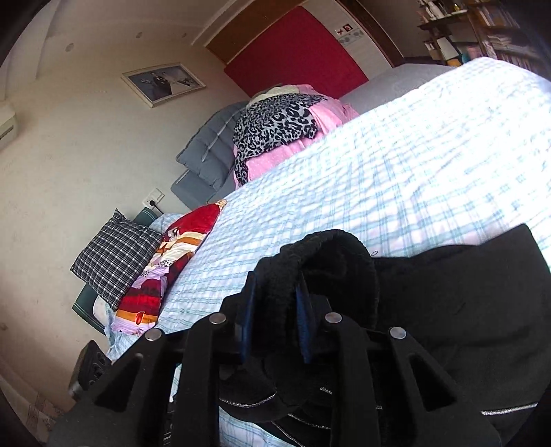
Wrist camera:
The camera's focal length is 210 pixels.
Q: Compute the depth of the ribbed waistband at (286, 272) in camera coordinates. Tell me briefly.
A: 0.110 metres from the camera.
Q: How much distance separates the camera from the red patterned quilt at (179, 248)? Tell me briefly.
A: It's about 0.763 metres away.
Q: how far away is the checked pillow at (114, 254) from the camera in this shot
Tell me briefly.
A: The depth is 0.776 metres.
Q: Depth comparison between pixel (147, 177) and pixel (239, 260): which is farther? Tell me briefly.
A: Pixel (147, 177), I'd say.
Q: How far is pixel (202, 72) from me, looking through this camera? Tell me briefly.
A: Approximately 2.432 metres.
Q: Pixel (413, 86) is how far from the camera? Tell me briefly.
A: It's roughly 1.028 metres from the lens.
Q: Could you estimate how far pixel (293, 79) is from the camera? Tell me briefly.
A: The depth is 2.850 metres.
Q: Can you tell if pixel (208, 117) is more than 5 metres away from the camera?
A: no
